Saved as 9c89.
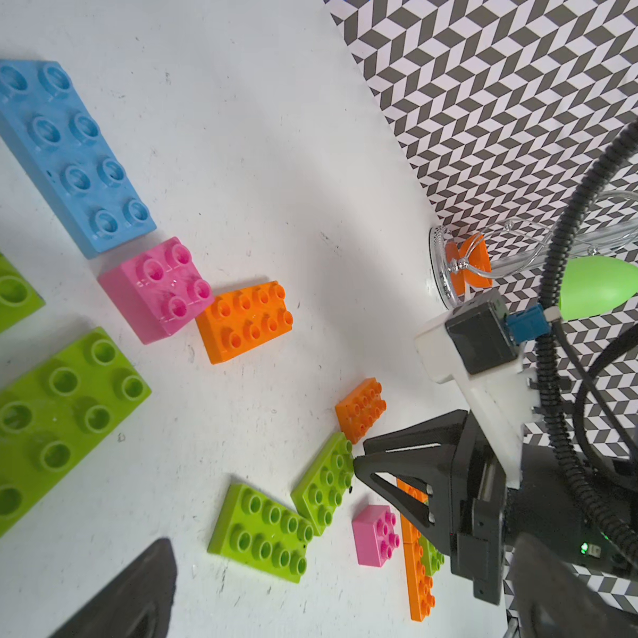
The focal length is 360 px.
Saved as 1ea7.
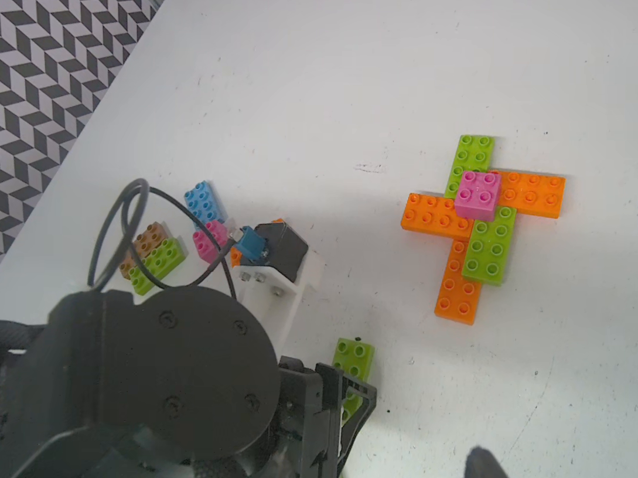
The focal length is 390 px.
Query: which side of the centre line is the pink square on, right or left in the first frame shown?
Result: left
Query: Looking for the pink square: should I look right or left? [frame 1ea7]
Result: right
